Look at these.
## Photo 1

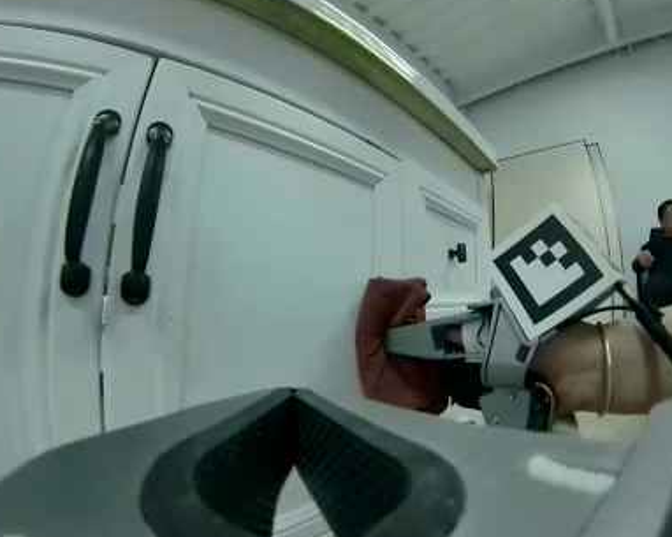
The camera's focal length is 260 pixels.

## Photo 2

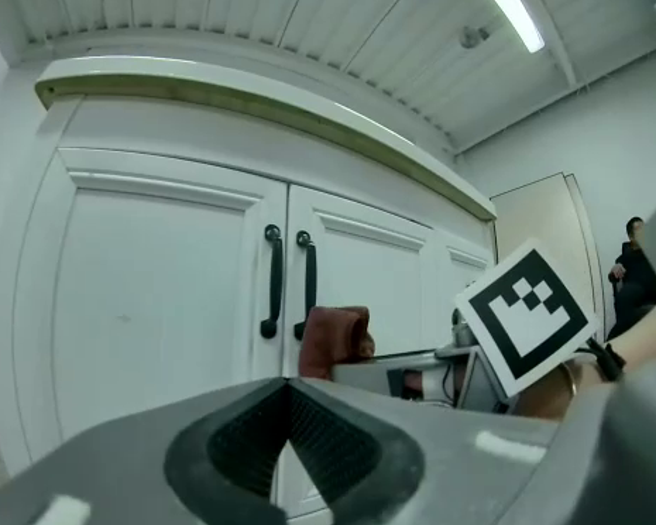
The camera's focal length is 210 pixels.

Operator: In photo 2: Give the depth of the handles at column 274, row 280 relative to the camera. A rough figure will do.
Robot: I'd estimate 20 cm.
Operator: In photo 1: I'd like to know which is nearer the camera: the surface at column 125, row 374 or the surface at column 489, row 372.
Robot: That would be the surface at column 125, row 374.
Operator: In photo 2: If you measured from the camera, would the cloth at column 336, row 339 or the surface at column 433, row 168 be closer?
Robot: That would be the cloth at column 336, row 339.
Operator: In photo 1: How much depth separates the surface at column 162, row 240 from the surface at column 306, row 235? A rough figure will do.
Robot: 8 cm farther.
